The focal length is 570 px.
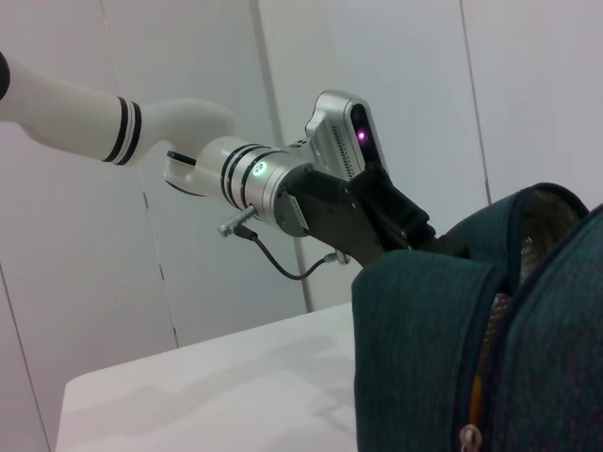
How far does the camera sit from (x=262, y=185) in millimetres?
380

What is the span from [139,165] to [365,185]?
1227 millimetres

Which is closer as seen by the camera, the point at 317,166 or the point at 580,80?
the point at 317,166

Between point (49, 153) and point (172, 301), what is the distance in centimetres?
47.5

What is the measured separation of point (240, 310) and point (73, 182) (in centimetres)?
53.2

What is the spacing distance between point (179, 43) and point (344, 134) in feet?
3.641

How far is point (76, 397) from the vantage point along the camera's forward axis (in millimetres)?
626

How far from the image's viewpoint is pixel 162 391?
0.605 metres

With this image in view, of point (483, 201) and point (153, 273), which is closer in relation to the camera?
point (483, 201)

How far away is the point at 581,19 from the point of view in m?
0.552

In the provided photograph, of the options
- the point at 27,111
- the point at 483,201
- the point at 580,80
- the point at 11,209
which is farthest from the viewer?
the point at 11,209

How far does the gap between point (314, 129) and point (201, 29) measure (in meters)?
1.105

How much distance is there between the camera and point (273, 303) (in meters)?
1.545

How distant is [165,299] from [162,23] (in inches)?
27.34

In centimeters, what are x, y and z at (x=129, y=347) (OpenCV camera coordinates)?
(-46.6, 31.2, 149.9)

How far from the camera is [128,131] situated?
42.5cm

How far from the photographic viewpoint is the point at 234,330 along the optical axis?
155.0cm

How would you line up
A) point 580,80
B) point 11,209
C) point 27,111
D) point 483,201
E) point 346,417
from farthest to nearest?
point 11,209, point 483,201, point 580,80, point 346,417, point 27,111

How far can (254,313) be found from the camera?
1.541m

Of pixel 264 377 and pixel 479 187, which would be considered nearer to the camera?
pixel 264 377

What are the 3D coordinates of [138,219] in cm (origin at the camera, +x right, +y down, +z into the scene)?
(-43.1, -2.0, 146.0)

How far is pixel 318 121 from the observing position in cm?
42.0

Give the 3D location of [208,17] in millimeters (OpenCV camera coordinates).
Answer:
(-243, -516, 1408)
